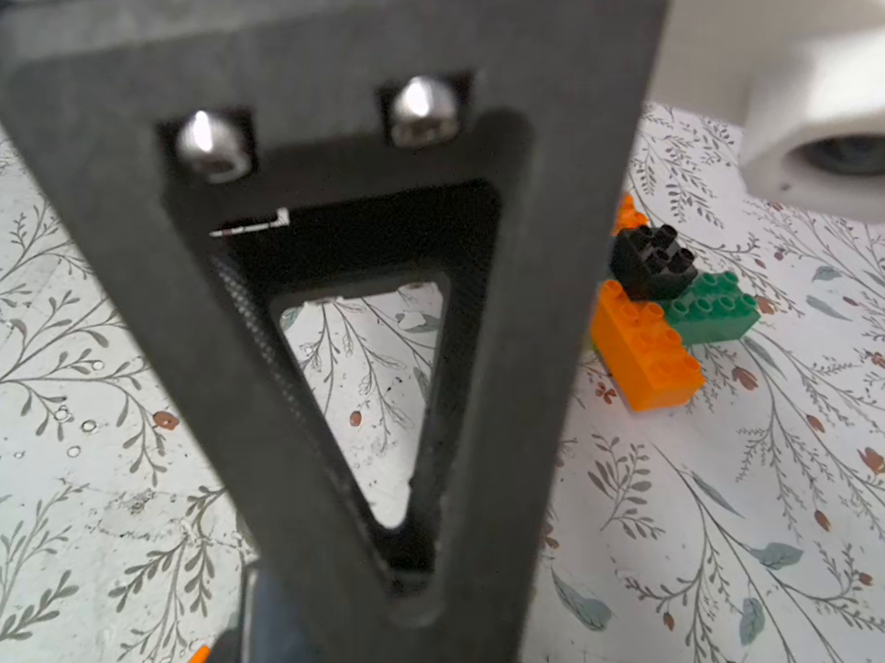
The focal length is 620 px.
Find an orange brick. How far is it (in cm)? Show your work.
Location: (654, 371)
Endpoints: (608, 368), (669, 326)
Size in the image = sqrt((669 - 608)^2 + (368 - 326)^2) = 74 px
Real size: about 3.7 cm
Depth = focal length * real size / size in the image = 620 * 3.7 / 74 = 31.0 cm
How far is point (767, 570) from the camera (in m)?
0.29
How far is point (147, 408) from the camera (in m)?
0.27
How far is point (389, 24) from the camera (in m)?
0.06
